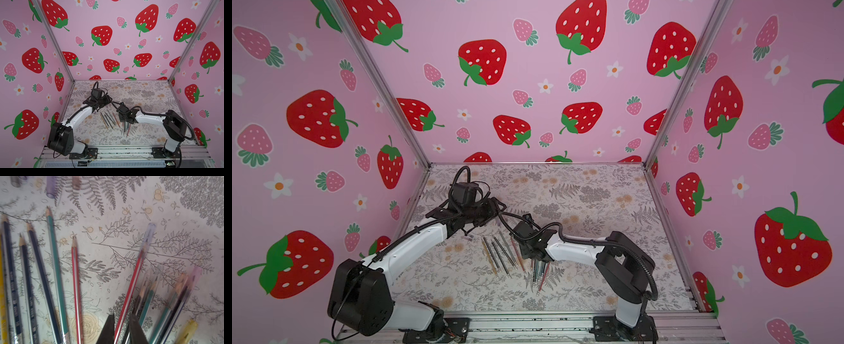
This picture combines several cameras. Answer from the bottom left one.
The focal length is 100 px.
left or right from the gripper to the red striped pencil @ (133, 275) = right
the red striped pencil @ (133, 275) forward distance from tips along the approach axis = 5.3 centimeters
